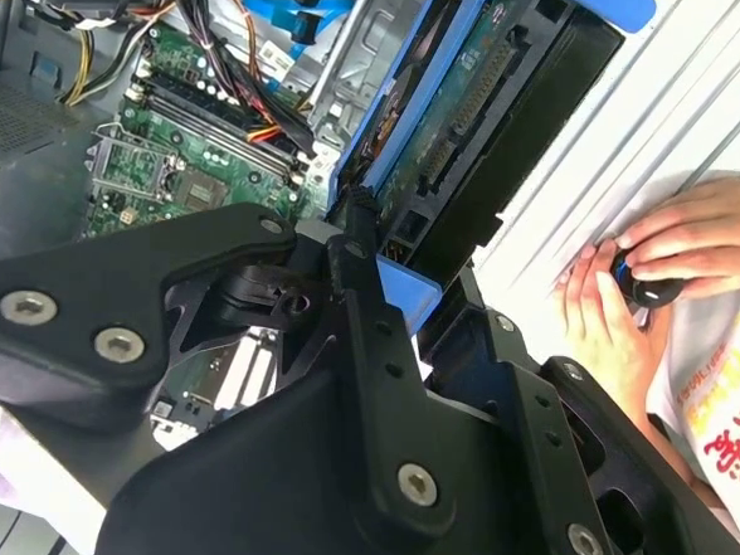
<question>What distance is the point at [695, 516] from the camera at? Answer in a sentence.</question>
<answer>The point at [695, 516] sits about 8.6 centimeters away.</answer>
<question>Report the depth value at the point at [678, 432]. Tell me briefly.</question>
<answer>Roughly 61.5 centimeters.</answer>
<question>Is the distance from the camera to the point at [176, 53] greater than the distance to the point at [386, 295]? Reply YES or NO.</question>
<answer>YES</answer>
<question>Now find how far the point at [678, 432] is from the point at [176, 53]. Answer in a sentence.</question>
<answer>I'd say 69.0 centimeters.</answer>
